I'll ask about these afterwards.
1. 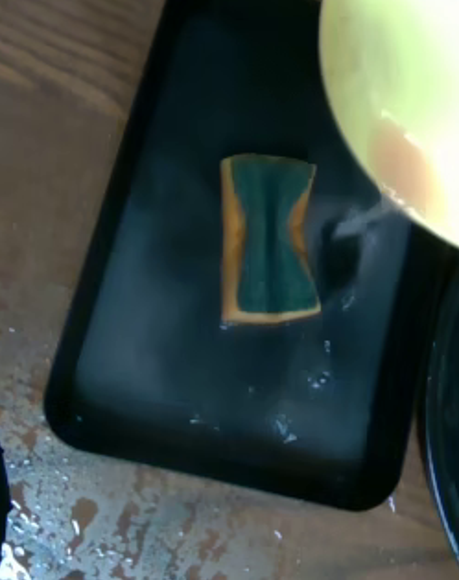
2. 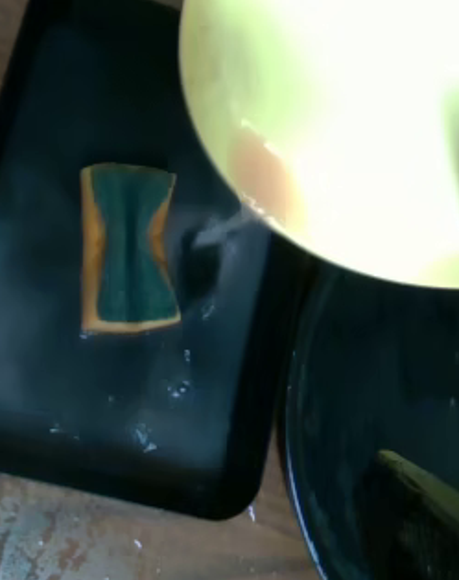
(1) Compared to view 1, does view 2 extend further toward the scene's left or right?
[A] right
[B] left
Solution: A
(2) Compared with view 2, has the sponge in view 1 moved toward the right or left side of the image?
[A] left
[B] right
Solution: B
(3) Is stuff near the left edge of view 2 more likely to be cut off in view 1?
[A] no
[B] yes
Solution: A
